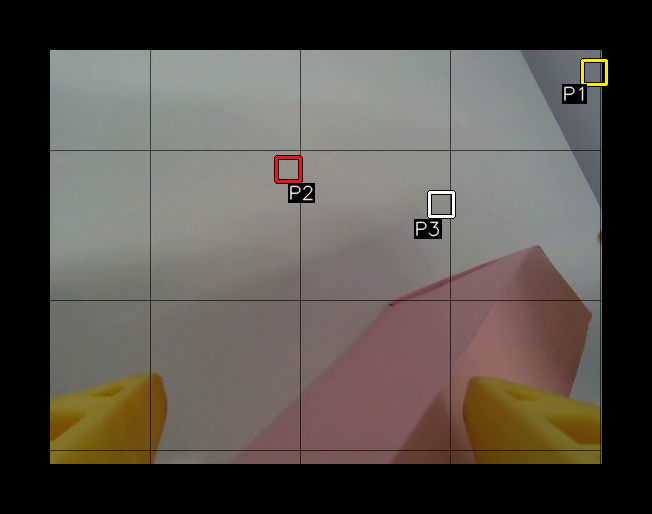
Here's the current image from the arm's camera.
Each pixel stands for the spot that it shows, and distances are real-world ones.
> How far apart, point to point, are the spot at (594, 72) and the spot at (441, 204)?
Around 45.2 cm.
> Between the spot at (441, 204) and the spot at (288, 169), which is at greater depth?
The spot at (441, 204).
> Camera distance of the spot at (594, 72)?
Around 55.5 cm.
